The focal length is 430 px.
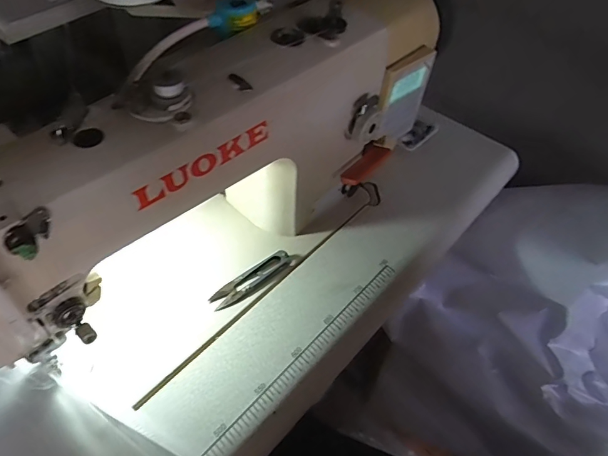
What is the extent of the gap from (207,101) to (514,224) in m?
0.525

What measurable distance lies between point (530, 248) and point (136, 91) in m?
0.529

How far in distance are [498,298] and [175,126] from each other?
0.531 meters

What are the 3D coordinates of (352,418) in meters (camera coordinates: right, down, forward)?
(0.125, 0.496, 1.131)

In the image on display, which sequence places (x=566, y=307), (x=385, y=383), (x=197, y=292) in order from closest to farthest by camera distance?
(x=197, y=292)
(x=566, y=307)
(x=385, y=383)

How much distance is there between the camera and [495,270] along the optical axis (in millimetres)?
628

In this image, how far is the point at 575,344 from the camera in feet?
2.039

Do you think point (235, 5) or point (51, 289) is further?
point (235, 5)

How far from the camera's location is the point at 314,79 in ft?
1.303

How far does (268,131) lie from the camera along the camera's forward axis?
36.5 cm

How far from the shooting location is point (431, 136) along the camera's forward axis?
0.676 m

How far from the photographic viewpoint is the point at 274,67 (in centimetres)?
35.9

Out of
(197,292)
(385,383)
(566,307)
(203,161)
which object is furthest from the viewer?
(385,383)

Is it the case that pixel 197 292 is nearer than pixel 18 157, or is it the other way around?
pixel 18 157

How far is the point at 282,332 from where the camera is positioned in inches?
17.56

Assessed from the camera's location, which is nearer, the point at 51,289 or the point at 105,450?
the point at 51,289

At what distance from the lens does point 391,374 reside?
736mm

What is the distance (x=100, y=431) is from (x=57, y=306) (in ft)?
0.434

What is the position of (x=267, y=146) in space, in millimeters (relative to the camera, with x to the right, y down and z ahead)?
(-32, -71, 377)

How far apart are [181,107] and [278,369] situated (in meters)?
0.262

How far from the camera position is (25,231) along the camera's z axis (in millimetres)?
243

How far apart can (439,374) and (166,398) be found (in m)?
0.411

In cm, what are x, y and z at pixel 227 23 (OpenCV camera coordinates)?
(-7.4, -19.7, 41.2)
